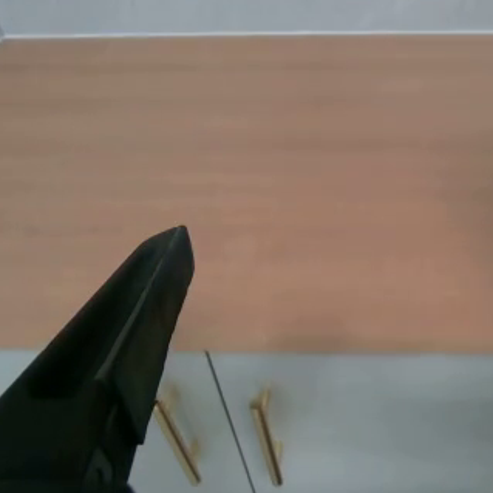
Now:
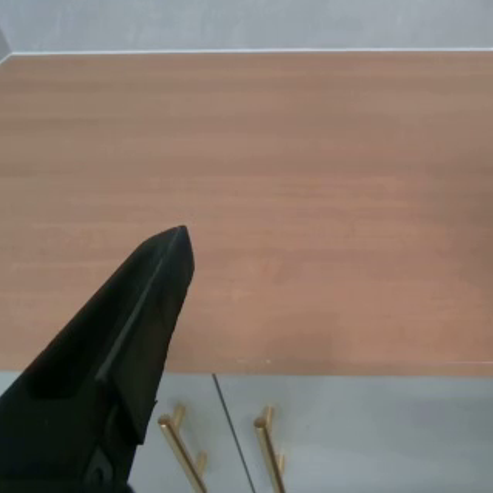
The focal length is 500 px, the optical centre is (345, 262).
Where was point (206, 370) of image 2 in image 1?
[199, 348]
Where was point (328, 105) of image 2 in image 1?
[327, 86]
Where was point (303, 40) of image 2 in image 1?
[302, 23]
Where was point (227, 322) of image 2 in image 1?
[222, 300]
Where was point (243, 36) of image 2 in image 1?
[241, 18]
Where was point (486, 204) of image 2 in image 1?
[490, 183]
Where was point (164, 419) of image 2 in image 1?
[156, 402]
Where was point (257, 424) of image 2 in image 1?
[252, 405]
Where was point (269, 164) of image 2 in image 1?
[267, 144]
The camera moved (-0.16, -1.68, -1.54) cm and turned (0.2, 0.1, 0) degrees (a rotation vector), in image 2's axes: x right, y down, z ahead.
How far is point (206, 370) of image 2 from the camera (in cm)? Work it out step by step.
Same point in image 1: (199, 348)
Lens distortion: small
With the camera's turn undone = (199, 348) rotated by (-0.2, -0.1, 0) degrees = (198, 350)
Parallax in y = 350 − 370 = -20 px
Pixels from centre = 350 − 262 = 88 px
Depth = (focal length × move down − pixels from centre × move ahead) ÷ parallax = (500 × (-1.68) − 88 × (-1.54)) ÷ (-20) = (-840 − (-135.52)) ÷ (-20) = -704.48 ÷ (-20) = 35.2 cm
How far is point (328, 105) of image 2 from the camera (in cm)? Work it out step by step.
Same point in image 1: (327, 86)
Lens distortion: small
With the camera's turn undone = (327, 86) rotated by (-0.2, -0.1, 0) degrees = (326, 88)
Parallax in y = 88 − 105 = -17 px
Pixels from centre = 88 − 262 = -174 px
Depth = (focal length × move down − pixels from centre × move ahead) ÷ parallax = (500 × (-1.68) − (-174) × (-1.54)) ÷ (-17) = (-840 − 267.96) ÷ (-17) = -1107.96 ÷ (-17) = 65.2 cm
